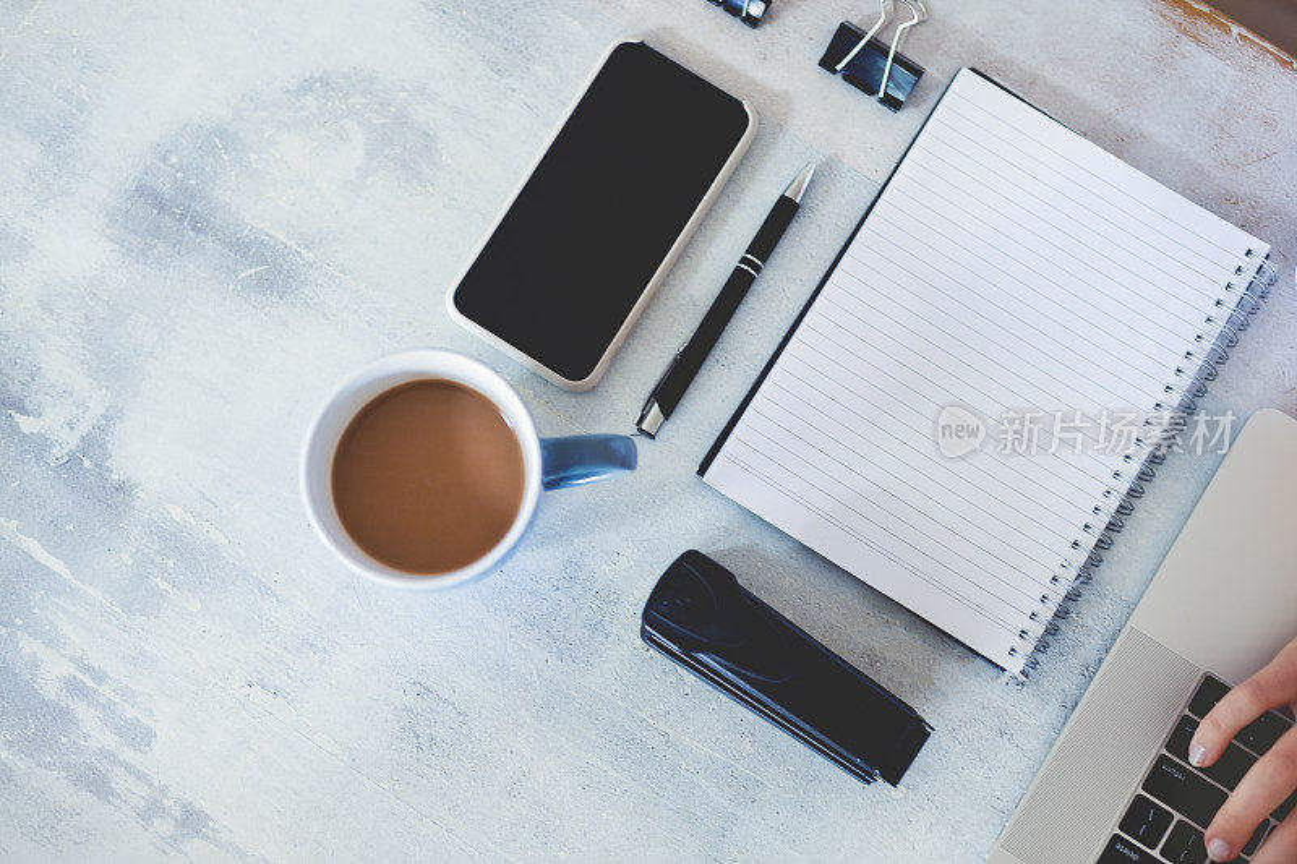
is the white phone case thinner than 3 cm across
(a) No
(b) Yes
(a)
Let's figure out how wide the white ceramic mug is.
(a) 15 cm
(b) 8 cm
(b)
From the image, estimate how long the black smartphone really is.
(a) 14 cm
(b) 25 cm
(a)
What is the true 3D distance from the laptop key seen at (1221, 765) to the black stapler seen at (780, 670)?
(a) 127 cm
(b) 67 cm
(c) 35 cm
(d) 18 cm
(d)
How long is the white phone case, measured along its longest visible side?
(a) 14 cm
(b) 9 cm
(c) 5 cm
(d) 23 cm
(a)
The white ceramic mug and the laptop key seen at (1221, 765): which is the larger item?
(a) the white ceramic mug
(b) the laptop key
(a)
What is the real-world size of the black stapler at its longest?
(a) 12 cm
(b) 26 cm
(c) 6 cm
(d) 56 cm
(a)
